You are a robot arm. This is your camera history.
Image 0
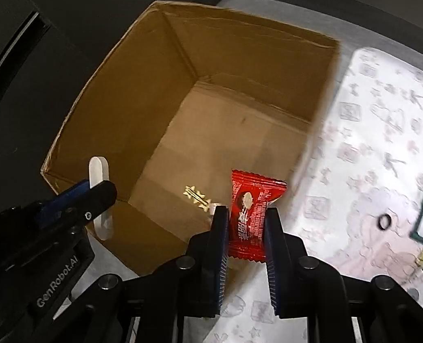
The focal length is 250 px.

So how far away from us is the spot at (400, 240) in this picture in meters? Around 0.311 m
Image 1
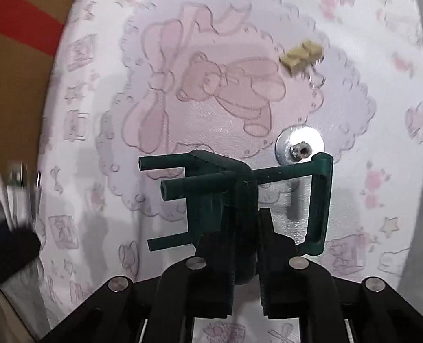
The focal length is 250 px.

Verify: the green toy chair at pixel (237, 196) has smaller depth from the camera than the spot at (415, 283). Yes
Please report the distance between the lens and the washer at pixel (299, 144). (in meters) Around 0.178 m
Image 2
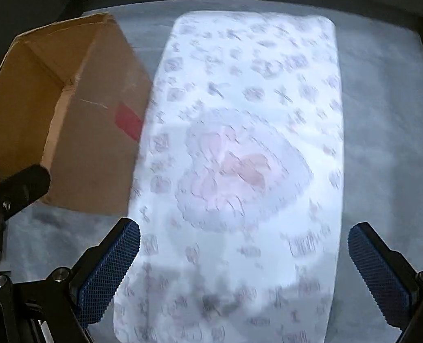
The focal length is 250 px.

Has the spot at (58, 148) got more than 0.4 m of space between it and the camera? No
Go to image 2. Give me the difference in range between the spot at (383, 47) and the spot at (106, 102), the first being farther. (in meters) Around 0.106 m
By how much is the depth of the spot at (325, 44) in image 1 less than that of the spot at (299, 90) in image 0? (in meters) 0.170 m
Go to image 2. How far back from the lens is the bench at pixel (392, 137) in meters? Around 0.405 m
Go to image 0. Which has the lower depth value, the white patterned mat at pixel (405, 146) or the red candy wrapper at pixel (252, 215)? The red candy wrapper
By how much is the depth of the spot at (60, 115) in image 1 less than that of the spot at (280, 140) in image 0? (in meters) 0.176 m
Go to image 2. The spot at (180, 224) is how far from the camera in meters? Around 0.439 m
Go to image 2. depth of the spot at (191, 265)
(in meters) Around 0.420 m
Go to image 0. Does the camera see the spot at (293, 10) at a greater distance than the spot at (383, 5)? Yes
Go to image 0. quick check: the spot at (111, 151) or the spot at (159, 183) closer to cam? The spot at (111, 151)
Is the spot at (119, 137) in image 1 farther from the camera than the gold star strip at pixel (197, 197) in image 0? No
